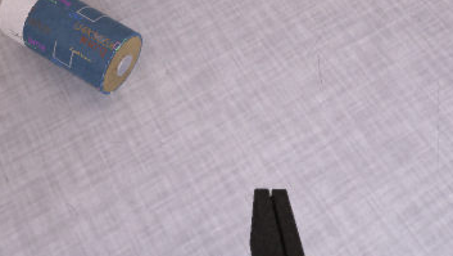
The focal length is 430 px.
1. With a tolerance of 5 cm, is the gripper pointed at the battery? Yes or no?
no
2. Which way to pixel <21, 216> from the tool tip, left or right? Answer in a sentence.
Relative to the end effector, pixel <21, 216> falls on the left.
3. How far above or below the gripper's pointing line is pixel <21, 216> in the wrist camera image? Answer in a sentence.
For the arm to point straight at pixel <21, 216>, its up/down shift in the gripper's own frame is 5.9 cm down.
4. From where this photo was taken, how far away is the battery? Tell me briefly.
The camera is separated from the battery by 19.2 cm.
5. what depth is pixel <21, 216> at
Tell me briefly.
The camera is separated from pixel <21, 216> by 19.1 cm.
